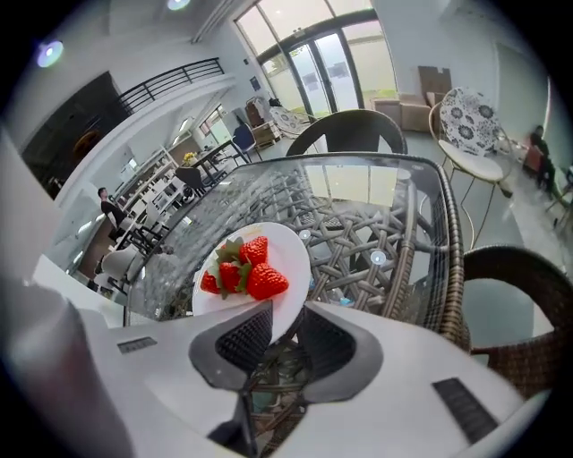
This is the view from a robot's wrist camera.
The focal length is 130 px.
pixel <383, 147> rearward offset from pixel <200, 321> = 36 centimeters
greater camera distance (pixel <300, 203>, pixel <384, 149>) = pixel <384, 149>
pixel <300, 203> / pixel <200, 321> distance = 20 centimeters
